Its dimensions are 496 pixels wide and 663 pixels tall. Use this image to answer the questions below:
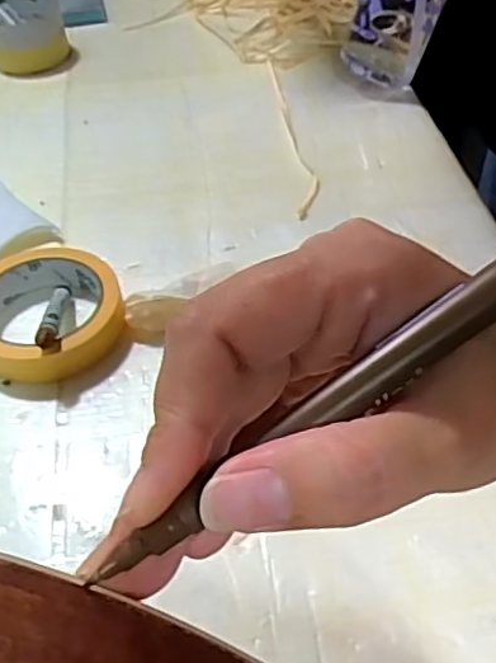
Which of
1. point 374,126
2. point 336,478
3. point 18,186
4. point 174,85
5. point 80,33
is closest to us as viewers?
point 336,478

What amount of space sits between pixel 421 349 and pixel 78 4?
76.5 centimetres

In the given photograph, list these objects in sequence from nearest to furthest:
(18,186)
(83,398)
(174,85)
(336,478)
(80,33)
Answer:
(336,478), (83,398), (18,186), (174,85), (80,33)

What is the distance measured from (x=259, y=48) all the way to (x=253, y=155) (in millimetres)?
177

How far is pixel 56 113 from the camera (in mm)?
660

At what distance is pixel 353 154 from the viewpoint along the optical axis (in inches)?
23.99

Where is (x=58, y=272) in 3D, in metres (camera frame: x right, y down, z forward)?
(-0.132, -0.041, 0.507)

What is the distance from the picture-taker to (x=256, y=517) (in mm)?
137

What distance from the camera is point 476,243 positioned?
521mm

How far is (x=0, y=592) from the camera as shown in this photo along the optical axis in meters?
0.139

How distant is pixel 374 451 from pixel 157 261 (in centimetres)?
41.1

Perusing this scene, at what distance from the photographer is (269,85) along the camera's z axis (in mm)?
689

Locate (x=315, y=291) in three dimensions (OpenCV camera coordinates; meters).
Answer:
(0.014, -0.008, 0.147)

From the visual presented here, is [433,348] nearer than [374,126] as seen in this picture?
Yes

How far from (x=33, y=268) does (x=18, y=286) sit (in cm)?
1.7

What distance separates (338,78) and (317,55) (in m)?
0.046

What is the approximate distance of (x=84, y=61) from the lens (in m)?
0.746

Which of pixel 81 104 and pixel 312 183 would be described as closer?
pixel 312 183

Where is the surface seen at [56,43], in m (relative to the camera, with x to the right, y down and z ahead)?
(-0.196, -0.295, 0.748)

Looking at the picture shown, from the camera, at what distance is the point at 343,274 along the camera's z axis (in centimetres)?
14.7

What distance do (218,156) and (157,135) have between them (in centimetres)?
6.5

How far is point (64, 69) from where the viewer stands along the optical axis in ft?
2.417

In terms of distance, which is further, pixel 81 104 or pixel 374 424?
pixel 81 104
